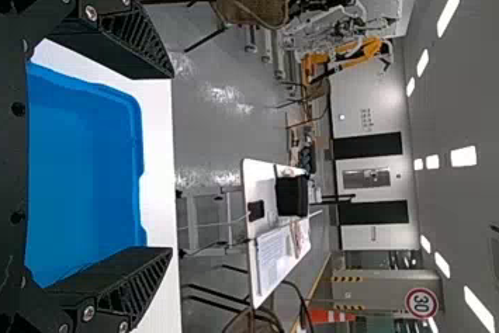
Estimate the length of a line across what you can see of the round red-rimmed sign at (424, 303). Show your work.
Real size ≈ 45.9 cm
Edge pixels: (405, 303), (437, 303)
Size in pixels = 437 - 405 = 32 px
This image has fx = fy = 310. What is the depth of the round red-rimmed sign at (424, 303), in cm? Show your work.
Depth = focal length × real size / size in pixels = 310 × 45.9 / 32 = 444.7 cm
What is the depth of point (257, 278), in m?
1.213
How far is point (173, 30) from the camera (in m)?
2.079
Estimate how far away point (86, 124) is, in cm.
45.4
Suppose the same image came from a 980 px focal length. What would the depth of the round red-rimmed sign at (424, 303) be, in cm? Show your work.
Depth = focal length × real size / size in pixels = 980 × 45.9 / 32 = 1405.7 cm
